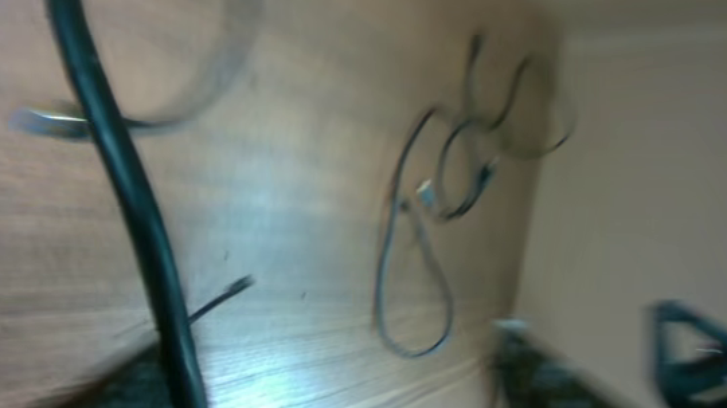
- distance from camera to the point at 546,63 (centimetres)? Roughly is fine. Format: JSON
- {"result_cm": 79}
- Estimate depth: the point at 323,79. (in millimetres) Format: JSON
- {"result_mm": 411}
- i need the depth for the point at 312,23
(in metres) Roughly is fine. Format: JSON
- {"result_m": 0.39}
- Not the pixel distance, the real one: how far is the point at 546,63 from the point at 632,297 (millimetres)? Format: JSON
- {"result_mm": 428}
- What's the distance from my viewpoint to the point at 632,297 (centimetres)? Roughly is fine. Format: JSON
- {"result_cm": 73}
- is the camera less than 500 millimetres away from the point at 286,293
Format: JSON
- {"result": true}
